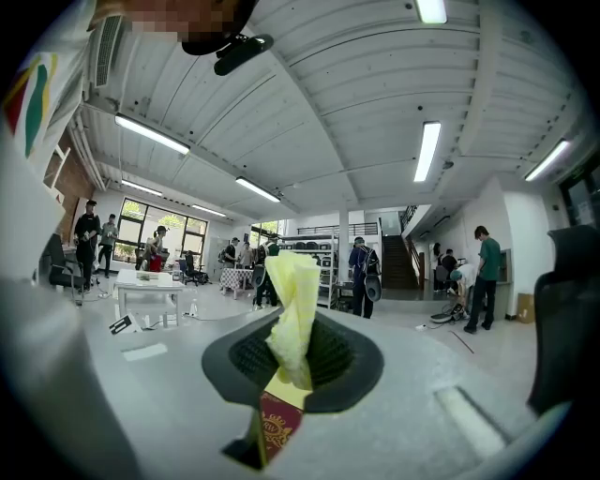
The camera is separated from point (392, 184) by 257.7 cm.
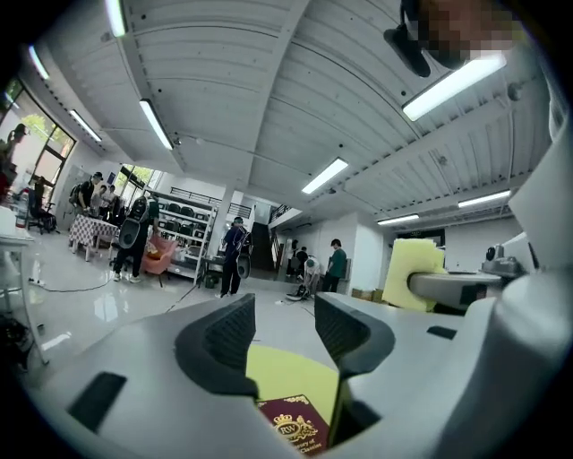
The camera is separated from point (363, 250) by 350.9 cm.
